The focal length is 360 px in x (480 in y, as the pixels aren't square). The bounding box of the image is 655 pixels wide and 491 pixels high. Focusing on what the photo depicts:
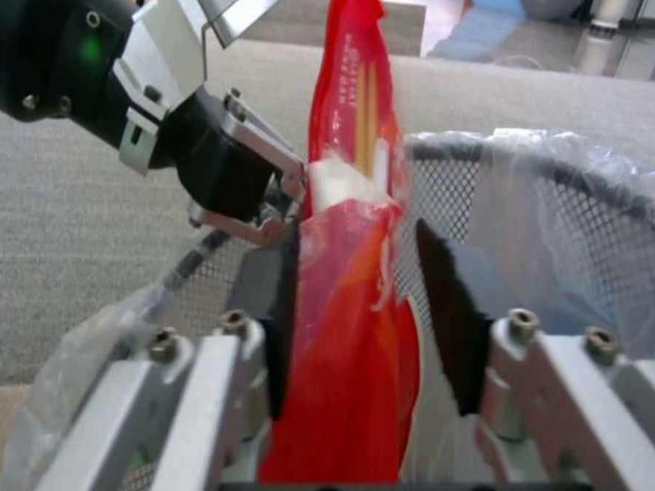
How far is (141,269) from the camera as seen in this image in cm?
77.5

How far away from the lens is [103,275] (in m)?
0.759

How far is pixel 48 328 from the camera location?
0.663m

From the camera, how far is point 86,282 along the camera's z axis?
742 mm

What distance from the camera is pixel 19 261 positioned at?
2.501 ft

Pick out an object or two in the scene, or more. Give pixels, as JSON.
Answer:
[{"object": "red wrapper", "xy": [354, 317]}]

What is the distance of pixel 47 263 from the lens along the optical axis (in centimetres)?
76.6

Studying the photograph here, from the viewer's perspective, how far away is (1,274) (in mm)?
733
